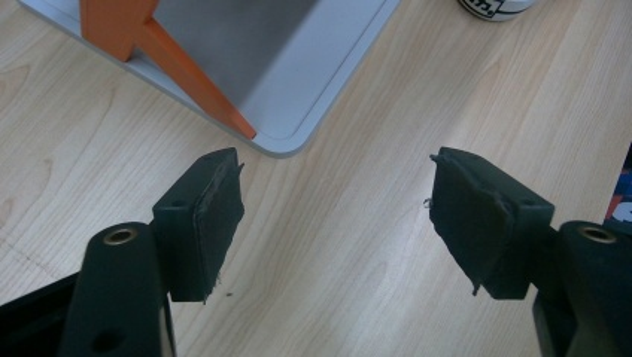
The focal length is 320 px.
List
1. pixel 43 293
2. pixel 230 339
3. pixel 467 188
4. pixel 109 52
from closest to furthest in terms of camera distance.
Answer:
pixel 43 293 < pixel 467 188 < pixel 230 339 < pixel 109 52

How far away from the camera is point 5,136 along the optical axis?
0.723 ft

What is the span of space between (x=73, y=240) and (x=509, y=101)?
0.331m

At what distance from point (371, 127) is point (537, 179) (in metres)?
0.131

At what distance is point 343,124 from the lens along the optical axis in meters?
0.242

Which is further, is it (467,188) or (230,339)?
(230,339)

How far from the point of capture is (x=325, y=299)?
0.209 meters

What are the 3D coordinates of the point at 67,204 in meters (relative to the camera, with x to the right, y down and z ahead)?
(-0.164, 0.017, 0.212)

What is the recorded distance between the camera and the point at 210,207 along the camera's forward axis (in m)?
0.081

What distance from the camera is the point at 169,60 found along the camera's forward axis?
0.571 feet

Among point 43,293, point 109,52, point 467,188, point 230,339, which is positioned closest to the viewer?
point 43,293

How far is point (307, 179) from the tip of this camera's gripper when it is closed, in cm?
12.1

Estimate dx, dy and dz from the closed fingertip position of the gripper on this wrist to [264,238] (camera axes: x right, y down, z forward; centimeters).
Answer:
(-3.9, 4.5, 10.8)

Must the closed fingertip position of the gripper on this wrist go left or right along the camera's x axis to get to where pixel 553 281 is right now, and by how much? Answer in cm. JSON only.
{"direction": "right", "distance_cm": 4.6}

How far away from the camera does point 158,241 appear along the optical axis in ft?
0.243

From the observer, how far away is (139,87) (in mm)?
237

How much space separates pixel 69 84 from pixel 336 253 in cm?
22.8

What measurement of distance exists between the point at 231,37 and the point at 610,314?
25.9 cm

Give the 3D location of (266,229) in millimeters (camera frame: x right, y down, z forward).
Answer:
(-34, 34, 217)

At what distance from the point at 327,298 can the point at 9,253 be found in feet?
0.662

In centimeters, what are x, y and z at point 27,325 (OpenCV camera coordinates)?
(-5.4, 2.7, 6.0)

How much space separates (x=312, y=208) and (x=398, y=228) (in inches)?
2.42

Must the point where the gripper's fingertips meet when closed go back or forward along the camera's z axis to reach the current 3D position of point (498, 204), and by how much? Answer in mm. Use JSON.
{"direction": "back", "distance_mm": 32}

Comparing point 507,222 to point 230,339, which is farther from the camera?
point 230,339

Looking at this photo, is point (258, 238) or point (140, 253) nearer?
point (140, 253)

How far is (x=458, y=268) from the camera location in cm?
22.0

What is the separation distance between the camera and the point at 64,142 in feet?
0.729
